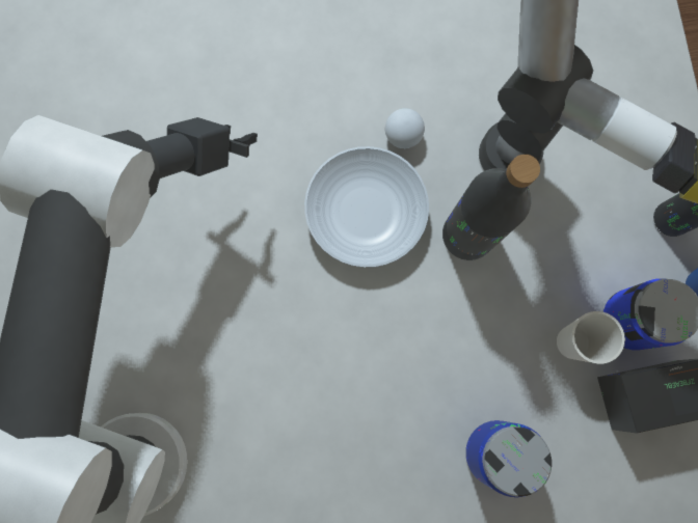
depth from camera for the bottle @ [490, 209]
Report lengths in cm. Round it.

79 cm

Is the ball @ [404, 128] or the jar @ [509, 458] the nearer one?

the jar

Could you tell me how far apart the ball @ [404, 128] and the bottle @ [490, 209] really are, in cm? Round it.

24 cm

